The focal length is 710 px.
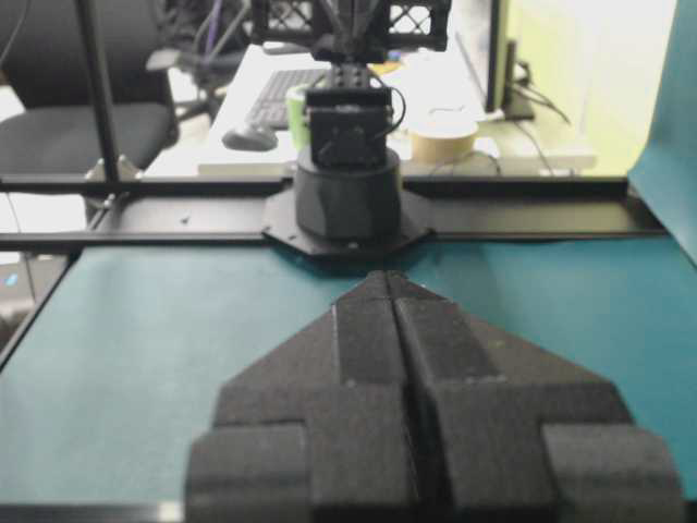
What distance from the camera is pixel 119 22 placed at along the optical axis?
1908 mm

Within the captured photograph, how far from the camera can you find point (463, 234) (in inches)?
29.47

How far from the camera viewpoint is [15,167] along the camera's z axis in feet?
5.371

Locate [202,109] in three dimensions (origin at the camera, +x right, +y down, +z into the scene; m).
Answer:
(-0.623, -0.712, 3.103)

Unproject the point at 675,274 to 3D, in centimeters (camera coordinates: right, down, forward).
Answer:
(32.0, 0.2, 68.4)

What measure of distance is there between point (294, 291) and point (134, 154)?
119.4cm

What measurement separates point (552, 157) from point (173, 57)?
1233mm

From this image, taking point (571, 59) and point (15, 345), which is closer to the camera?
point (15, 345)

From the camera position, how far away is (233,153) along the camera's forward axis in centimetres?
106.1

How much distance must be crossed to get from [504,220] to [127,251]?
1.347 ft

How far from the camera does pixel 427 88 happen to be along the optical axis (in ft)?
4.377

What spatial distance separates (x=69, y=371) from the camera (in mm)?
580

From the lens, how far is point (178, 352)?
60.1 centimetres

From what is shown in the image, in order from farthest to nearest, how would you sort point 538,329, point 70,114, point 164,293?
point 70,114 → point 164,293 → point 538,329

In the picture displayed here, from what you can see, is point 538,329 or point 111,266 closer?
point 538,329

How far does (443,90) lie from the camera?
131.9 centimetres

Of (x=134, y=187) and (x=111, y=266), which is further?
(x=134, y=187)

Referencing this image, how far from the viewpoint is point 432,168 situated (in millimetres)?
1005

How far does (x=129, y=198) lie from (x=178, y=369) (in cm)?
35.1

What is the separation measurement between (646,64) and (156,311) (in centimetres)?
151.2

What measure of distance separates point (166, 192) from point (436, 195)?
0.328 meters

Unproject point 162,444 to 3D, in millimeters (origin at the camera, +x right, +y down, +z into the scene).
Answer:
(-130, 123, 507)

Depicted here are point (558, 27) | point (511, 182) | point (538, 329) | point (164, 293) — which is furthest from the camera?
point (558, 27)
